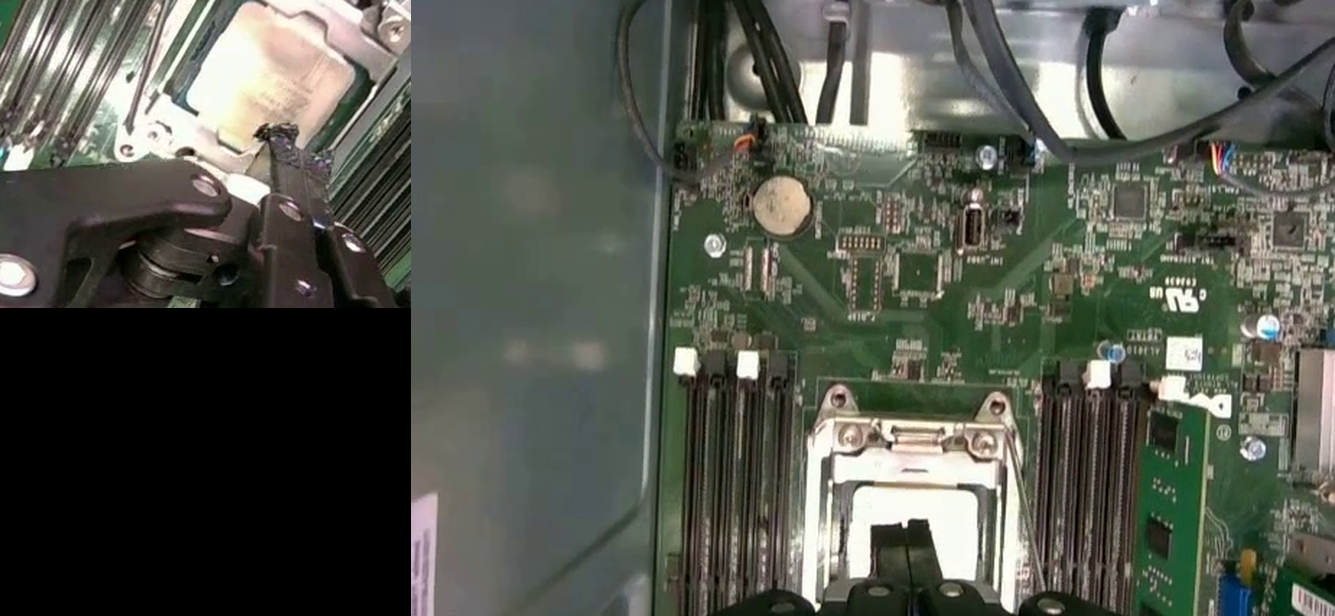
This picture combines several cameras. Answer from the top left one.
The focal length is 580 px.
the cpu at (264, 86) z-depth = 18.3 cm
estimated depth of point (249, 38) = 17.8 cm
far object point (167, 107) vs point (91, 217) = Point (167, 107)
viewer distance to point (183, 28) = 18.2 cm
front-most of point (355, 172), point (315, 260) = Point (315, 260)
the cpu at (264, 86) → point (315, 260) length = 8.9 cm
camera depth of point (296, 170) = 15.5 cm
